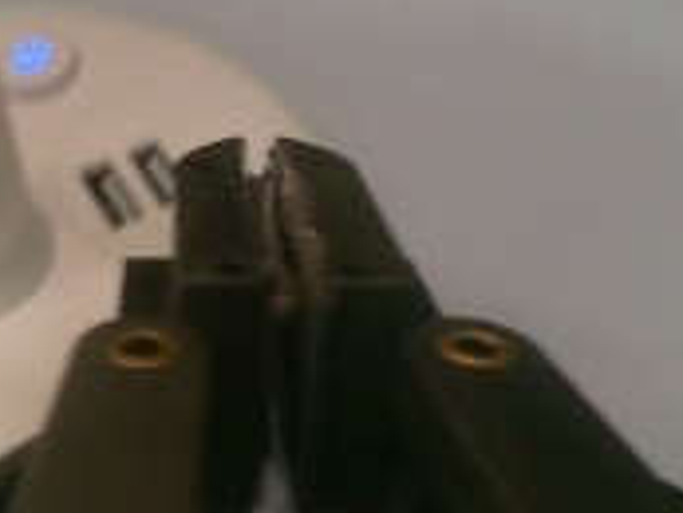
Which one's further back, point column 329, row 329 or the blue-lit switch seen at column 33, row 61?
Answer:
blue-lit switch seen at column 33, row 61
Which one's further back, point column 278, row 191 or point column 183, row 112?
Answer:
point column 183, row 112
Which one's further back, point column 294, row 104 or point column 258, row 171?
Answer:
point column 294, row 104
For this image, determine the depth of point column 49, row 325. In cm, please. Just the number.
Answer:
11.6
How far does the camera sit from point column 88, row 219 in cm? Just the number.
Answer:
12.7
what's the real distance point column 294, row 104 to the blue-lit switch seen at column 33, row 61
In cm, please. Just the number.
Answer:
6.2
How far apart are point column 49, row 325 and point column 183, row 112 in real space, point to point in cm? Just the number.
Answer:
4.5
